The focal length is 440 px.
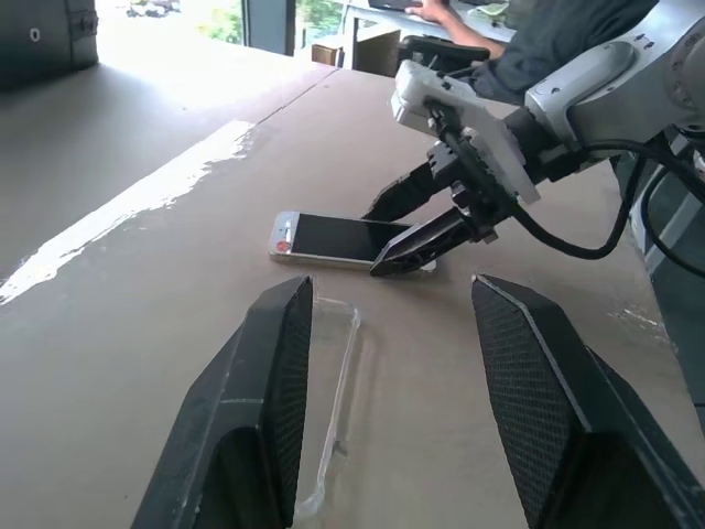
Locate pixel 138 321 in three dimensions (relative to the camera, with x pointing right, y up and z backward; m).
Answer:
(-0.116, -0.030, -0.234)

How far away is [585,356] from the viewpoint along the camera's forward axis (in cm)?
6.7

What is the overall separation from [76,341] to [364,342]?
0.149 metres

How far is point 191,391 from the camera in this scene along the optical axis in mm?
65

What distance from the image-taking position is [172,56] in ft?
2.011

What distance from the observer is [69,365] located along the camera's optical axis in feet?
0.682

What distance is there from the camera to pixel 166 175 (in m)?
0.358

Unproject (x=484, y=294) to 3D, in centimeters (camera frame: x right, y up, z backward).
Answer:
(3.0, -0.7, -9.9)

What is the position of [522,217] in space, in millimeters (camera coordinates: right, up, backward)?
(94, 27, -241)

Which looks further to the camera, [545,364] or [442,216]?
[442,216]

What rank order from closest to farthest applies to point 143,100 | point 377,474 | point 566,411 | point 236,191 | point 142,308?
point 566,411
point 377,474
point 142,308
point 236,191
point 143,100

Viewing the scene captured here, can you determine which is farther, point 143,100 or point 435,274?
point 143,100

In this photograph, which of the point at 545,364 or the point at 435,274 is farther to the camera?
the point at 435,274

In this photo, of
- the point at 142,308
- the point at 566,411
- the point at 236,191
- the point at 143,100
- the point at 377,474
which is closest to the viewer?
the point at 566,411

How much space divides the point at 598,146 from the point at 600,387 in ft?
0.748

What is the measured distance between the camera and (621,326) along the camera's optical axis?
0.285m

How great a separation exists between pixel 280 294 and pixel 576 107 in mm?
227

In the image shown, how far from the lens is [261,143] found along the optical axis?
42.4 cm

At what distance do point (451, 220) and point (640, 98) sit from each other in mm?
117

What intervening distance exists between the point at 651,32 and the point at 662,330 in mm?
185

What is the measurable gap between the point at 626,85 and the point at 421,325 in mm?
170

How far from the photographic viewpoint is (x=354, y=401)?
21.4 centimetres

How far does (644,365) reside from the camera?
0.264 metres
